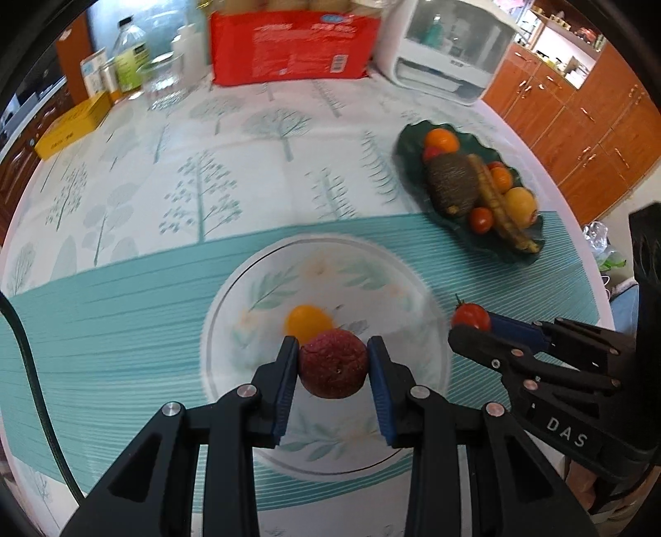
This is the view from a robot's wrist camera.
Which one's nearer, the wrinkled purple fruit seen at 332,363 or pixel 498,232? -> The wrinkled purple fruit seen at 332,363.
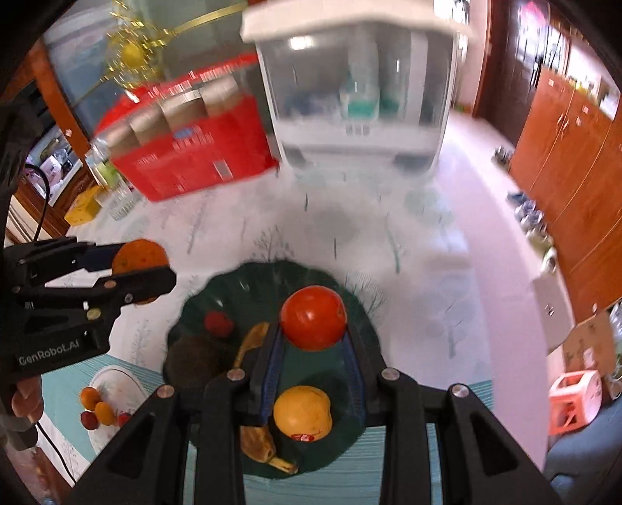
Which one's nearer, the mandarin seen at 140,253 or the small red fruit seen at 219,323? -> The mandarin.
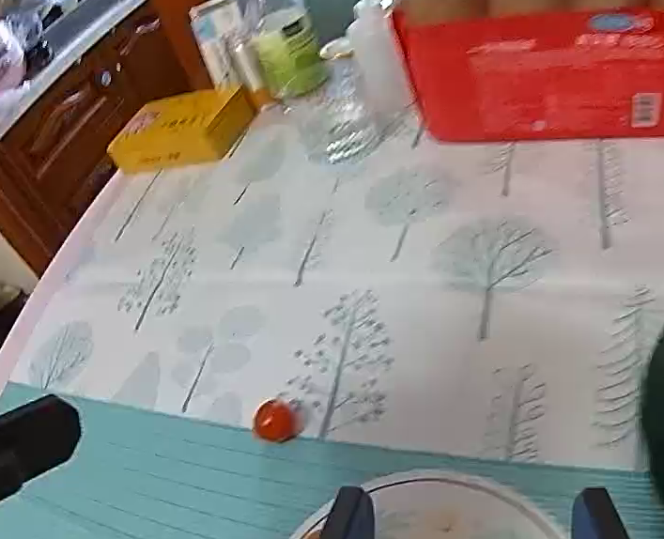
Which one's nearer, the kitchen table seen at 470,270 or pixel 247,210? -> The kitchen table seen at 470,270.
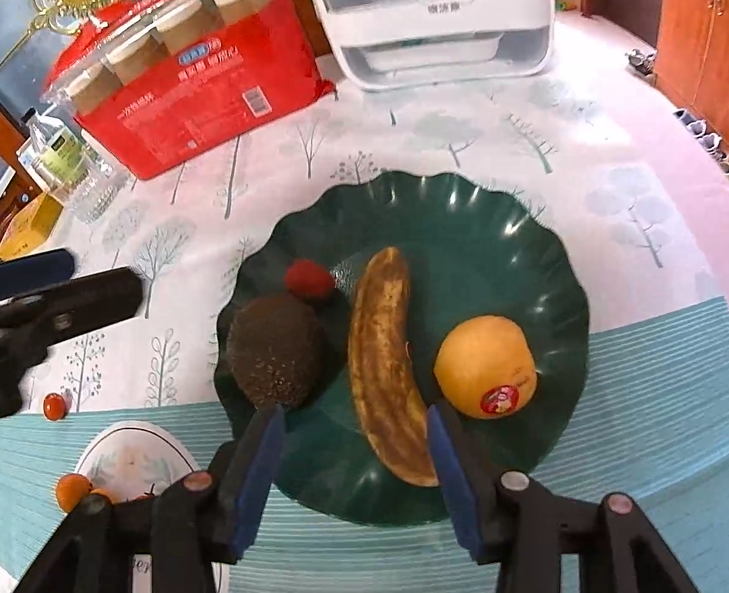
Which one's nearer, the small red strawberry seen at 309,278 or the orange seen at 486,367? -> The orange.
